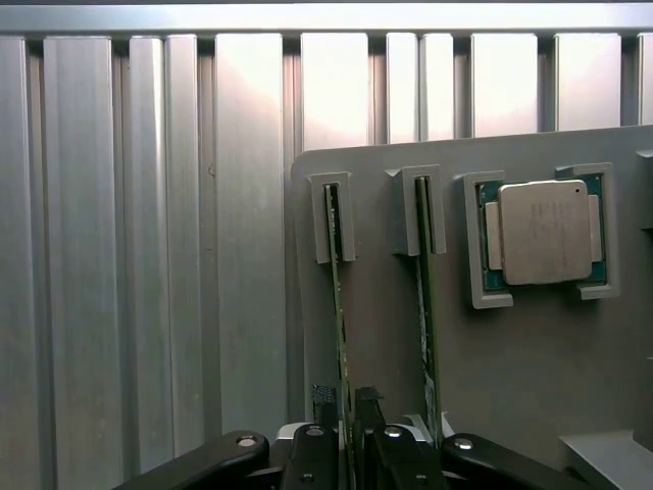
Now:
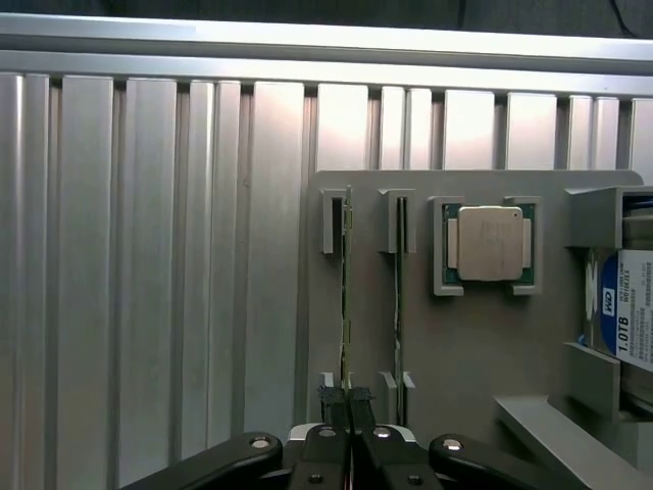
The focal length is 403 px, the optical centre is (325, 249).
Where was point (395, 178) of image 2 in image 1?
[409, 153]
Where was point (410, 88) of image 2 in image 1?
[424, 33]
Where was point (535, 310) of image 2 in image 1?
[607, 318]
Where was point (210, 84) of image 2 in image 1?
[156, 40]
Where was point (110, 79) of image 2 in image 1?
[21, 38]
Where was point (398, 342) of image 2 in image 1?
[429, 377]
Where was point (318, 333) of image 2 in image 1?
[317, 366]
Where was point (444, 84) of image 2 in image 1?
[469, 26]
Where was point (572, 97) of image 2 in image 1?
[642, 35]
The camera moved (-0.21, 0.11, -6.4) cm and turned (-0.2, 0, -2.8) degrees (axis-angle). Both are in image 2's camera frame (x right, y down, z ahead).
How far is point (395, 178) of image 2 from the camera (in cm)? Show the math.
Same point in image 1: (409, 153)
Lens distortion: small
Corrected for the turn = (409, 153) rotated by (0.2, 0, 2.8) degrees = (414, 156)
Disparity in y = 156 - 178 = -22 px
Pixels from centre = 156 - 249 = -93 px
Depth = (focal length * move down - pixels from centre * move ahead) / disparity = (403 * 0.11 - (-93) * (-6.4)) / (-22) = (44.33 - 595.2) / (-22) = -550.87 / (-22) = 25.0 cm
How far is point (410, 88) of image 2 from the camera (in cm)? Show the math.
Same point in image 1: (424, 33)
Lens distortion: small
Corrected for the turn = (424, 33) rotated by (0.2, 0, 2.8) degrees = (435, 36)
Disparity in y = 36 - 88 = -52 px
Pixels from centre = 36 - 249 = -213 px
Depth = (focal length * move down - pixels from centre * move ahead) / disparity = (403 * 0.11 - (-213) * (-6.4)) / (-52) = (44.33 - 1363.2) / (-52) = -1318.87 / (-52) = 25.4 cm
